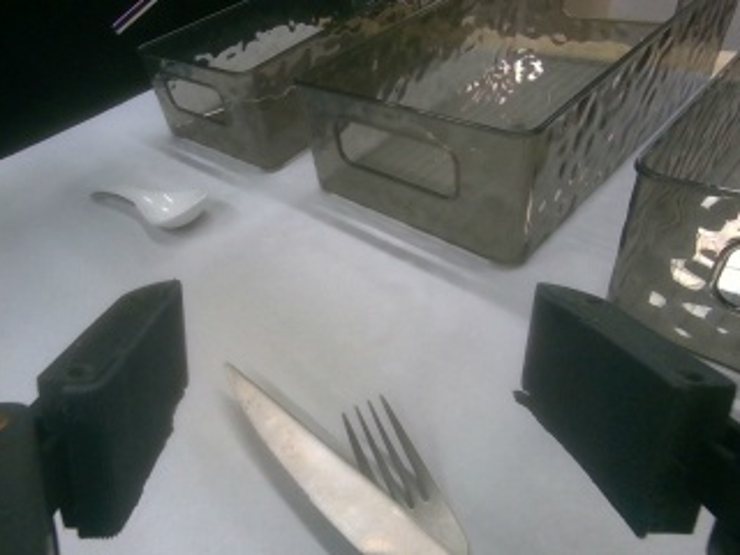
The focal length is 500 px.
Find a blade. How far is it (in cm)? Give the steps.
Position in the image: (354, 505)
Endpoints: (306, 492), (339, 457)
Apparent size = sqrt((339 - 306)^2 + (492 - 457)^2) = 48 px
Actual size: about 1.7 cm
Depth = focal length * actual size / apparent size = 500 * 1.7 / 48 = 17.7 cm
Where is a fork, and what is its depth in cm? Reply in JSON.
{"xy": [405, 482], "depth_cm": 18.6}
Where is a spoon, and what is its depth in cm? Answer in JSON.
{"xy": [167, 209], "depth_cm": 34.6}
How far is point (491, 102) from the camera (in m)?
0.39
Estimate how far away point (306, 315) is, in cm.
26.0
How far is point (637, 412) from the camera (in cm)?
7.3
